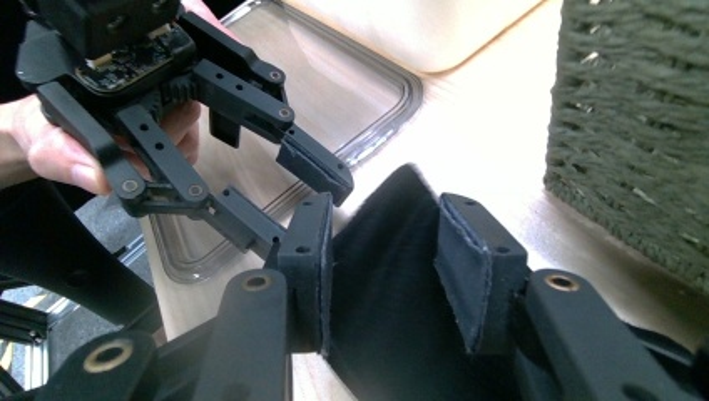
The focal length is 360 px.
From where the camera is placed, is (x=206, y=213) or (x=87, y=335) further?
(x=87, y=335)

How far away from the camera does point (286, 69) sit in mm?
311

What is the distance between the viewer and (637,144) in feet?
0.364

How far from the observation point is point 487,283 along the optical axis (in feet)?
0.238

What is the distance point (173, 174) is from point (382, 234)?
100 millimetres

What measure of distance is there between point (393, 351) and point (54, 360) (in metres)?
1.492

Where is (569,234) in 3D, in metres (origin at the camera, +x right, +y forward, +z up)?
(0.093, 0.154, -0.015)

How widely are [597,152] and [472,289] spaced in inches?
3.37

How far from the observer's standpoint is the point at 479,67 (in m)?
0.228

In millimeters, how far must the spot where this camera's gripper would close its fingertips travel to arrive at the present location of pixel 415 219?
73

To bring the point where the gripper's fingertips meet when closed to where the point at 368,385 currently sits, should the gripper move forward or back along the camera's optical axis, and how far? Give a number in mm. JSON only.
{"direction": "forward", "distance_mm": 33}

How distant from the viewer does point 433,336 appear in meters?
0.140

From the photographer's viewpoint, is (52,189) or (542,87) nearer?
(542,87)

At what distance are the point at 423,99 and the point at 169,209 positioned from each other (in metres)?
0.163

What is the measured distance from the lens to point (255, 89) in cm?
16.8

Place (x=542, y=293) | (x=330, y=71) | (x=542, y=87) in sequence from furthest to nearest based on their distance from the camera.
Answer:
(x=330, y=71) > (x=542, y=87) > (x=542, y=293)

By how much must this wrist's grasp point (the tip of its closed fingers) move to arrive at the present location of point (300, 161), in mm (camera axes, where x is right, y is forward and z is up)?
(-34, 57, 26)

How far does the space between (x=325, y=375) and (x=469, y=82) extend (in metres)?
0.184

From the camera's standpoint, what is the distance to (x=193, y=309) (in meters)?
0.207

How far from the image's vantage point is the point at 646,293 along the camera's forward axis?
0.437 feet

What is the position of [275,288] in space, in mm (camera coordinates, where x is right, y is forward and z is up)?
(-14, 64, -15)

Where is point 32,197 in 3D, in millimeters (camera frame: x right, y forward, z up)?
(-302, 339, 2)

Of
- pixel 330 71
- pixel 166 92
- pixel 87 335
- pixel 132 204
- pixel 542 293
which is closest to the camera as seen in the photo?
pixel 542 293

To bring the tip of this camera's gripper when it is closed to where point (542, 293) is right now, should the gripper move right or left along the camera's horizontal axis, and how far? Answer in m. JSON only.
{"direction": "right", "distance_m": 0.024}

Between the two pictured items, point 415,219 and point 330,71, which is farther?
point 330,71

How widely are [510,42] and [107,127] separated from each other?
22.9 centimetres

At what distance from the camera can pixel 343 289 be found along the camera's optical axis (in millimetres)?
176
